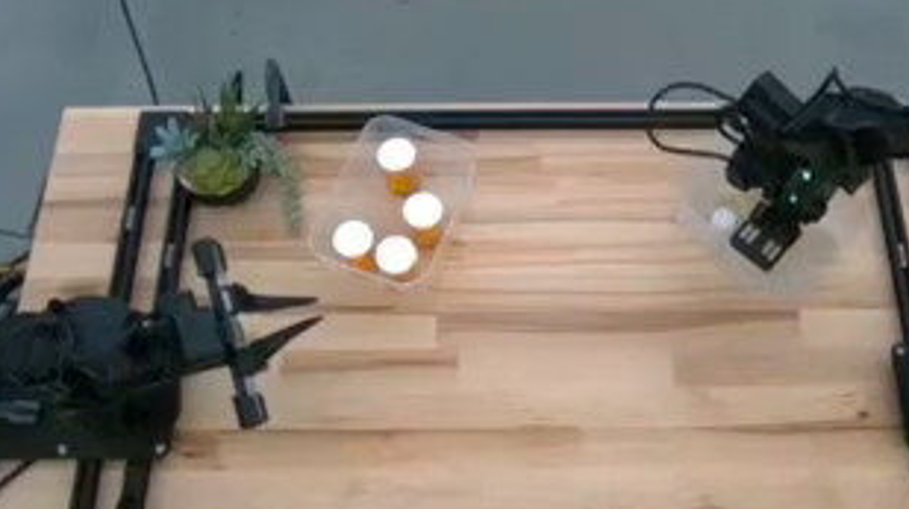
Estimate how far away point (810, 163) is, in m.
0.936
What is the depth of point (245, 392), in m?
0.854
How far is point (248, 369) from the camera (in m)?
0.867
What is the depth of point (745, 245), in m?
1.025
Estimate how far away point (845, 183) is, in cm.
92.3
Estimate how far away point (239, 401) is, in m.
0.853
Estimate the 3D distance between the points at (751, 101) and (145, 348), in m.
0.635
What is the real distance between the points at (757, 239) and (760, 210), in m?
0.058
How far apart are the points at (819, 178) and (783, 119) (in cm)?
6.9
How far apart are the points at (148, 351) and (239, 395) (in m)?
0.092
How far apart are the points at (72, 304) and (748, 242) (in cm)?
67.1
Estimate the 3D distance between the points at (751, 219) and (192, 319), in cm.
58.8
